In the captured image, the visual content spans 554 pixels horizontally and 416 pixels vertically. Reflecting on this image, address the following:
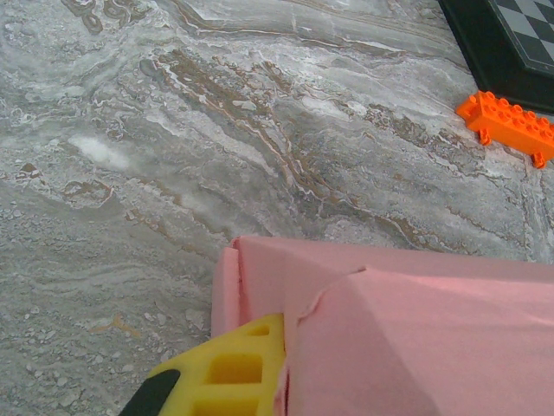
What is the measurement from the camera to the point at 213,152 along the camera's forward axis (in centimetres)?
20.9

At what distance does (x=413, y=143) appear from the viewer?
275 millimetres

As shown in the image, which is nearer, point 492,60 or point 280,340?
point 280,340

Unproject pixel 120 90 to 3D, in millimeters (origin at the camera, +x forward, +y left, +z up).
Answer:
(206, 98, 72)

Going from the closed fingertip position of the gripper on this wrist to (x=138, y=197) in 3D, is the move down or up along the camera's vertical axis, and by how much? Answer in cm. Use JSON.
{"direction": "up", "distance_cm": 4.1}

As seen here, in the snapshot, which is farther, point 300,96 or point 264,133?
point 300,96

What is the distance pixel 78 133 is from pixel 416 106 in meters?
0.262

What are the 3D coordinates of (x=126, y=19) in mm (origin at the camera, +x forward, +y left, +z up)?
(232, 107, 130)

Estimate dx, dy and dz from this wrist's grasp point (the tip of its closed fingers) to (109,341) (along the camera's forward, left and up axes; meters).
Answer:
(0.056, 0.077, -0.024)

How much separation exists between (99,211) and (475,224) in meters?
0.256

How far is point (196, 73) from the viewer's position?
0.759 ft

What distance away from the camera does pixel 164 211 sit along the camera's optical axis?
0.598 feet

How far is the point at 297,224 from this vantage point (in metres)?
0.206

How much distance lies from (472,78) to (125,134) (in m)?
0.342

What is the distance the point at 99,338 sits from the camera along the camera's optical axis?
5.82 inches

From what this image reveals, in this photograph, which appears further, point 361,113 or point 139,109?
point 361,113

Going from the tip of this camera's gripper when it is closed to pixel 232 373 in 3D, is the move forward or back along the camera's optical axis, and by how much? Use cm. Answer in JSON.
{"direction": "back", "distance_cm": 2.1}

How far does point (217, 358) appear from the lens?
0.230 feet

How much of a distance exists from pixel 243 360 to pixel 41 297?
0.407 ft

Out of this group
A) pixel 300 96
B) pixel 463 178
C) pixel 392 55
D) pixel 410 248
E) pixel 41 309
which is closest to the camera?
pixel 41 309

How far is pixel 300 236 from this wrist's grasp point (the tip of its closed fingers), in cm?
11.2

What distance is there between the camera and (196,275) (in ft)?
0.569

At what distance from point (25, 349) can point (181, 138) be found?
0.129 metres

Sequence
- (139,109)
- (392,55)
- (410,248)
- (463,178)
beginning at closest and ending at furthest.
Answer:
(139,109)
(410,248)
(463,178)
(392,55)

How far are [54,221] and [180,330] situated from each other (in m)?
0.081

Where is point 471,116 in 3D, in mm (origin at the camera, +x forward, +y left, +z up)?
(306, -173, 84)

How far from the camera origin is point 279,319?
85mm
